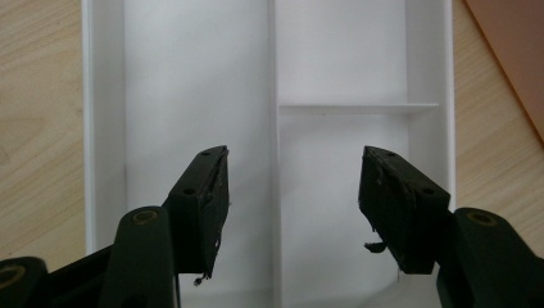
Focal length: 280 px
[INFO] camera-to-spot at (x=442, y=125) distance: 129 millimetres
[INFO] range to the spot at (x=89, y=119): 112 millimetres
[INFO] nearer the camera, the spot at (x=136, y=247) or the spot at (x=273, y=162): The spot at (x=136, y=247)
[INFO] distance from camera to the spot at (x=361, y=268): 150 millimetres
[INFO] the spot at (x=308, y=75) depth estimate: 147 millimetres
